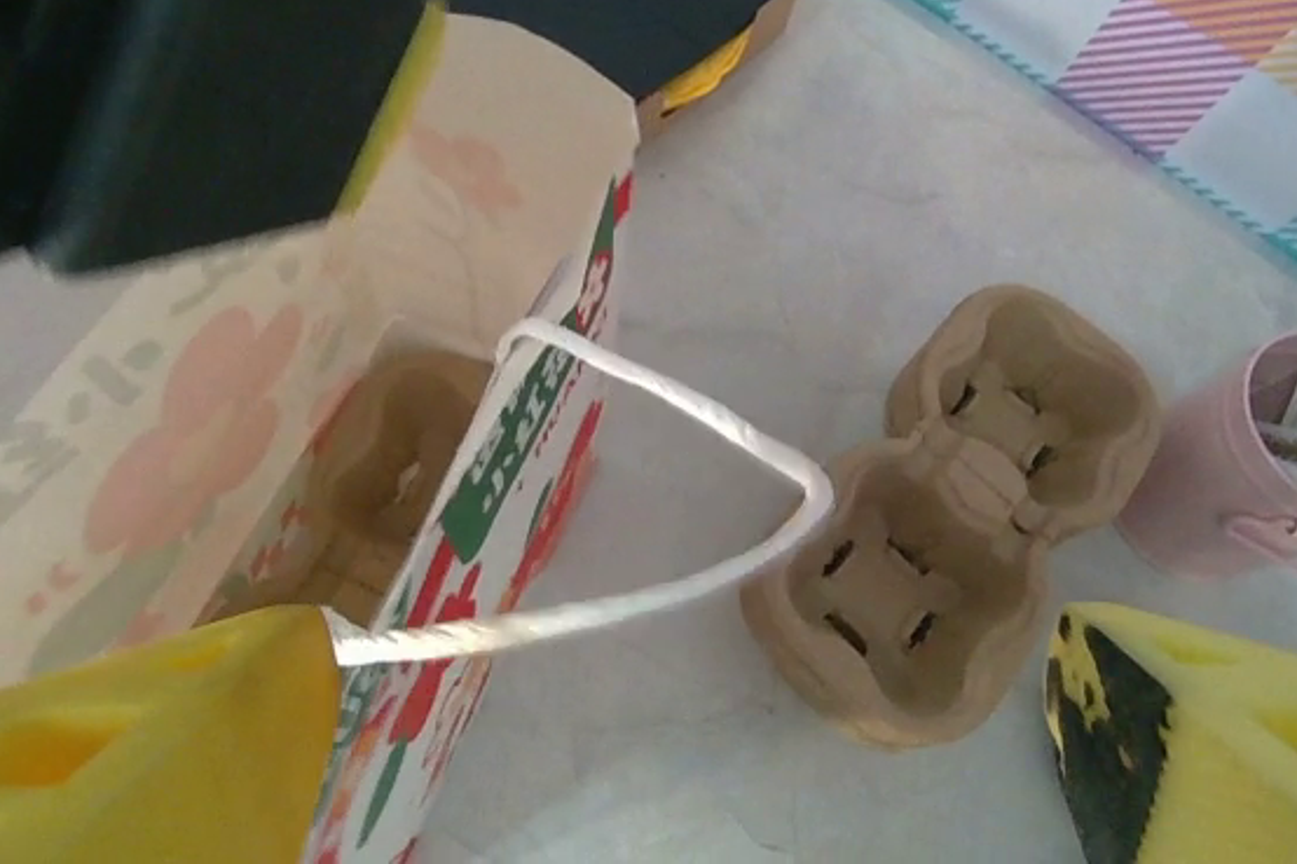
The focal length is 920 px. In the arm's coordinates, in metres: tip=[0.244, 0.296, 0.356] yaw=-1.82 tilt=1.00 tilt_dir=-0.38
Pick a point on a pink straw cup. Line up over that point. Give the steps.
Pink straw cup: pixel (1251, 443)
Going straight down, the gripper lands at: (534, 793)
Offset right in the picture ≈ 0.292 m
Offset up in the picture ≈ 0.127 m
Picture right, in the arm's axes = (cos(yaw), sin(yaw)) = (cos(-1.82), sin(-1.82)) = (-0.247, -0.969)
Picture up, in the arm's axes = (-sin(yaw), cos(yaw)) = (0.969, -0.247)
Move = offset right × picture right + offset up × picture up = 0.292 × (-0.247, -0.969) + 0.127 × (0.969, -0.247) = (0.051, -0.314) m
Target = tip + move = (0.244, 0.296) + (0.051, -0.314) = (0.295, -0.018) m
Length of the move = √(0.051² + (-0.314)²) = 0.318 m
Lined up to begin with (within 0.02 m)? 0.318 ≥ 0.02, so no
